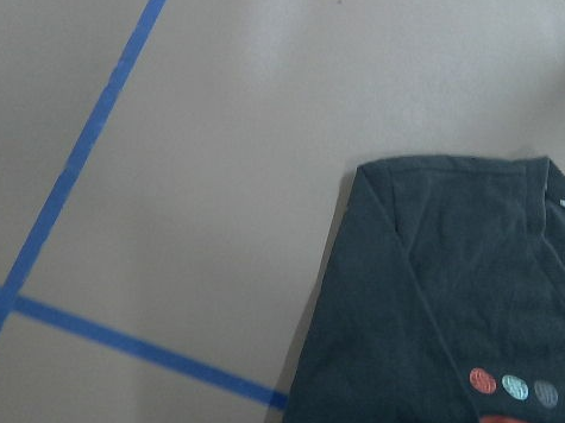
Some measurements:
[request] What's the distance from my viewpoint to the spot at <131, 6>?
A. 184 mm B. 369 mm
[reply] B
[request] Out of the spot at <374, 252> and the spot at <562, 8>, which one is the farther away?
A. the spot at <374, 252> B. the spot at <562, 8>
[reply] B
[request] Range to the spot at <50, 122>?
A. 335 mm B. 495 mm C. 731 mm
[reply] A
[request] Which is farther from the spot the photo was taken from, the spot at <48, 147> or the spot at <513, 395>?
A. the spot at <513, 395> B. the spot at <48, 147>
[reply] A
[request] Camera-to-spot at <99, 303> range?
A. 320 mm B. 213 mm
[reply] A
